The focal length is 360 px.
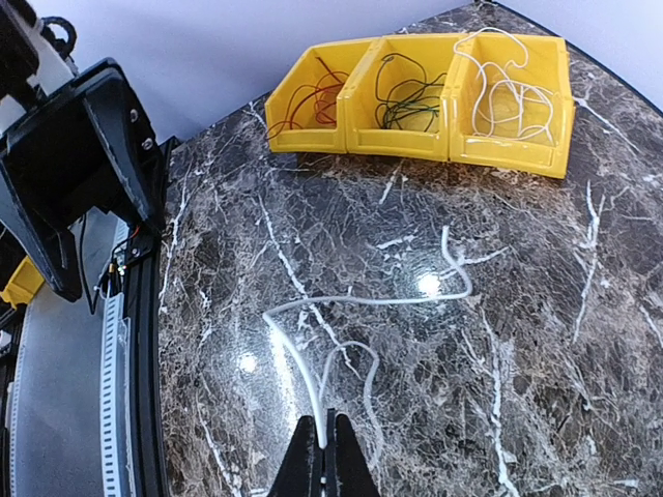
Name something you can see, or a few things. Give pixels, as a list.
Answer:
- white coil (508, 87)
- red cable (328, 89)
- dark cable (409, 93)

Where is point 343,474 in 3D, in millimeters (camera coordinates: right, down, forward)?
(4, 47, 64)

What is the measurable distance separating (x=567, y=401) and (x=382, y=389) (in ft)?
0.512

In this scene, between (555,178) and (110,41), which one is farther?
(110,41)

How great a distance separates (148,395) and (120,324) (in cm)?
13.4

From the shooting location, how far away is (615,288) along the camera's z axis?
235 mm

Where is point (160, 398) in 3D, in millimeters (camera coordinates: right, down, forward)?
(-193, 177, 368)

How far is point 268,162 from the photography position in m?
0.501

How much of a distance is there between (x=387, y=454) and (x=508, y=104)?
40.6 cm

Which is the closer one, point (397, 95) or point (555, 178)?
point (555, 178)

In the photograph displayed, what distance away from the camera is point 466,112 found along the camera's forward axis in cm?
32.8

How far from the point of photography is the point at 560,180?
0.997 feet

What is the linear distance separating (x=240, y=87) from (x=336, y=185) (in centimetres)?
38.0

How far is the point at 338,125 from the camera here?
39.3cm

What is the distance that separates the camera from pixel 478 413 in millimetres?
242

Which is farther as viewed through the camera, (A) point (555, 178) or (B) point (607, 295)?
(A) point (555, 178)

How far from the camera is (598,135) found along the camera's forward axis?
1.006ft

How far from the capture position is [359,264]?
0.355 meters
